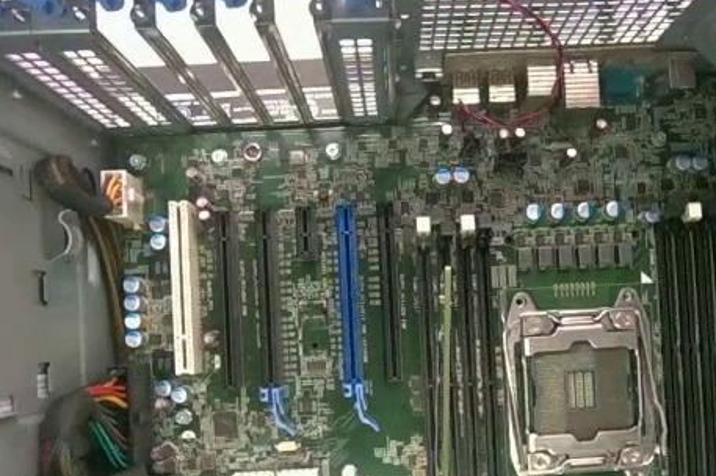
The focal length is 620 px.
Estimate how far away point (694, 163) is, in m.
0.32
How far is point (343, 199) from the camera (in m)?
0.32
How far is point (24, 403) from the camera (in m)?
0.24
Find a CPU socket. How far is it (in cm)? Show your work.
Position in the image: (586, 414)
Endpoints: (578, 311), (589, 472)
Apparent size = sqrt((589 - 578)**2 + (472 - 311)**2) = 161 px
Physical size ~ 8.2 cm
Distance from the camera = focal length * physical size / apparent size = 620 * 8.2 / 161 = 31.6 cm
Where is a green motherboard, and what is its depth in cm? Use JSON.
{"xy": [300, 436], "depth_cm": 31.5}
